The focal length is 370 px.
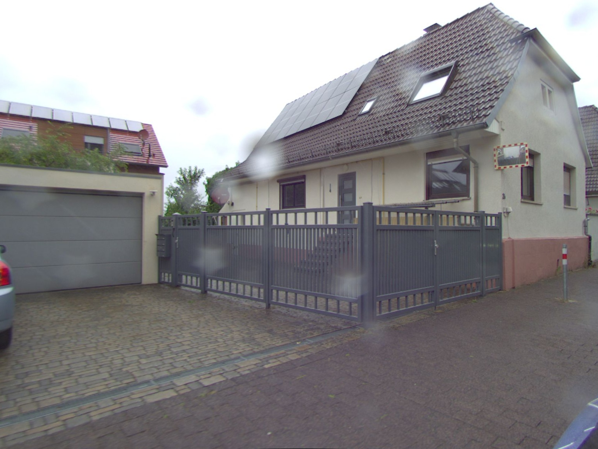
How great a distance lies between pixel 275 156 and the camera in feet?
53.8

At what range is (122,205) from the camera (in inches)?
357

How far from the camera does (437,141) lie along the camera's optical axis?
9394mm

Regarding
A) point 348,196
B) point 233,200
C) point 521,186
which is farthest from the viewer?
point 233,200

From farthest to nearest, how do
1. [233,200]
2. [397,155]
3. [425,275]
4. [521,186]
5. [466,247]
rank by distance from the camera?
[233,200] → [397,155] → [521,186] → [466,247] → [425,275]

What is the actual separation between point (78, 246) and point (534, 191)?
1168 cm

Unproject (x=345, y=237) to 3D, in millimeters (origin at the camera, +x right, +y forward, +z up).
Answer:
(692, 5521, -181)

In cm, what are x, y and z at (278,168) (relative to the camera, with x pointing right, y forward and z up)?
(-80, 1425, 206)

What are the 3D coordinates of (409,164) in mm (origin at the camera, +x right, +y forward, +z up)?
(3093, 10330, 1620)

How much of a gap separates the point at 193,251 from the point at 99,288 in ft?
7.76

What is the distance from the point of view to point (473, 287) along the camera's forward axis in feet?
27.4

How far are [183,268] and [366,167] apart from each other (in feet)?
20.5

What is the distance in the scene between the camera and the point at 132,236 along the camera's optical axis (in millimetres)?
9242

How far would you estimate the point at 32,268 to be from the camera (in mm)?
7963

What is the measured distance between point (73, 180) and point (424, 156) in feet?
28.2

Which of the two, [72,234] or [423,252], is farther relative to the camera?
[72,234]

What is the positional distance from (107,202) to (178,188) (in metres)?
12.2

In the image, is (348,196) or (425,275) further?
(348,196)

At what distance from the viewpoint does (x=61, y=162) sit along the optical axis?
15063mm

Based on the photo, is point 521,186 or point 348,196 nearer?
point 521,186

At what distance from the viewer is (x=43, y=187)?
809 cm

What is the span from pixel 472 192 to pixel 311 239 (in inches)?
198

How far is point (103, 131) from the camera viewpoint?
2641cm
